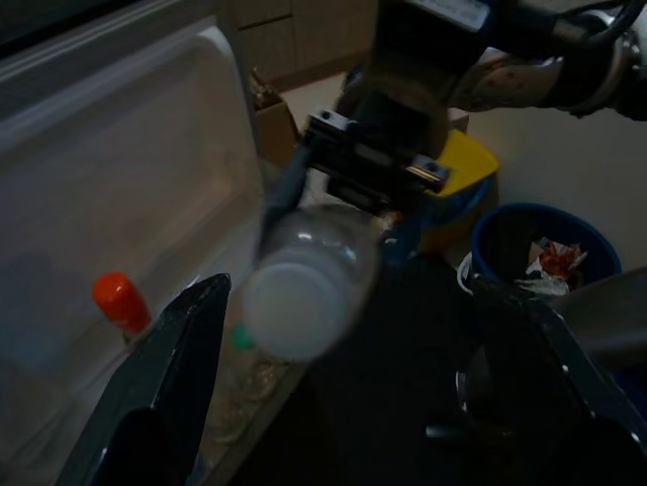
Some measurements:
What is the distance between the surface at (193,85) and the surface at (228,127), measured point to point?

The distance separating the surface at (193,85) and the surface at (228,127) is roughly 5.3 centimeters.

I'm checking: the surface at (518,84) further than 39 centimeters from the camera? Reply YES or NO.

NO

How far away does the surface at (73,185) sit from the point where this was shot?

From the lens, the surface at (73,185) is about 32.9 centimeters away.

